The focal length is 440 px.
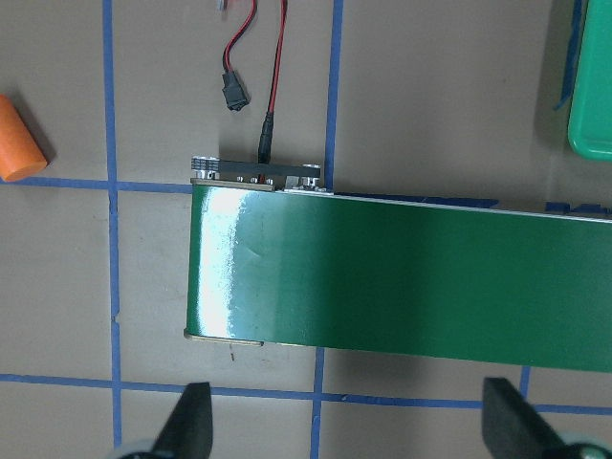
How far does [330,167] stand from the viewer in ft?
1.586

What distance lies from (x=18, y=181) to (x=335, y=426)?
0.463 meters

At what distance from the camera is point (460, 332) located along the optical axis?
0.435 metres

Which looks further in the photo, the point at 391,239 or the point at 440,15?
the point at 440,15

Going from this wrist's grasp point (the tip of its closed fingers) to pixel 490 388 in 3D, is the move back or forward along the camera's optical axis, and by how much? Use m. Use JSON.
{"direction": "back", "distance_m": 0.022}

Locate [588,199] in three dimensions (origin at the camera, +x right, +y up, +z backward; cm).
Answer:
(30.5, 3.5, -48.2)

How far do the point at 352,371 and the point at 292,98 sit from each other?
12.49 inches

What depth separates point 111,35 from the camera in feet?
1.533

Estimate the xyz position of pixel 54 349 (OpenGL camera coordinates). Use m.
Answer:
(-0.304, -0.141, -0.528)

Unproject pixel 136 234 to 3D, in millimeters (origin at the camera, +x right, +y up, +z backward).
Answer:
(-195, -4, -502)

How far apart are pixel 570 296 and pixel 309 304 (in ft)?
0.832

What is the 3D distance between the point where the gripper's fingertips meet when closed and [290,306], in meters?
0.276

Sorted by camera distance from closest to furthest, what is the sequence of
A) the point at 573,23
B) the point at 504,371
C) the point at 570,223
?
the point at 570,223 → the point at 573,23 → the point at 504,371

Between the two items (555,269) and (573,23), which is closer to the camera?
(555,269)

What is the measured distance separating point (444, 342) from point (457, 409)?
0.143m

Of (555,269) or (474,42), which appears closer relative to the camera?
(555,269)

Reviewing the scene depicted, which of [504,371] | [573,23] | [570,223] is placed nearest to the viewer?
[570,223]

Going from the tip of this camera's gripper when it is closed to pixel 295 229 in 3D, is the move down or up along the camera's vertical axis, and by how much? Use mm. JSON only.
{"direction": "up", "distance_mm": 60}

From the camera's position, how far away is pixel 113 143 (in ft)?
1.595

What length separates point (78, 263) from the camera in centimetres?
51.0

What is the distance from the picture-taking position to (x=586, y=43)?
1.440 feet

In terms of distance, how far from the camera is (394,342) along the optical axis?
17.19 inches

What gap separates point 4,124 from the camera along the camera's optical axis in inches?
17.96

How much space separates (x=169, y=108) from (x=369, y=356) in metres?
0.357

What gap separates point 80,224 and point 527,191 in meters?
0.498

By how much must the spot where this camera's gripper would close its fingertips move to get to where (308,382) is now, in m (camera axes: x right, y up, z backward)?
(-0.013, -0.121, -0.365)

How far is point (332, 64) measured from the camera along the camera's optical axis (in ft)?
1.530
